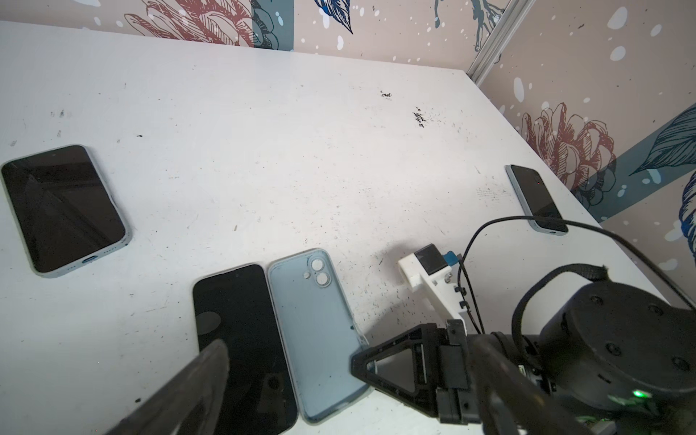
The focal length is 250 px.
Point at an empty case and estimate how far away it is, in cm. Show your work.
Position in the image: (320, 339)
Edges: (282, 344), (355, 325)
Size in the image = √((355 − 282)² + (344 − 325)²) = 75 px
True size ≈ 7.9 cm
Depth = focal length × true size ÷ size in the image = 250 × 7.9 ÷ 75 = 26.3 cm
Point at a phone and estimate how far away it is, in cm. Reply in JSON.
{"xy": [241, 339], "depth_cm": 23.6}
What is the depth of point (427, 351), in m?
0.216
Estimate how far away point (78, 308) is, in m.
0.223
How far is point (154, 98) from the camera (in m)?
0.381
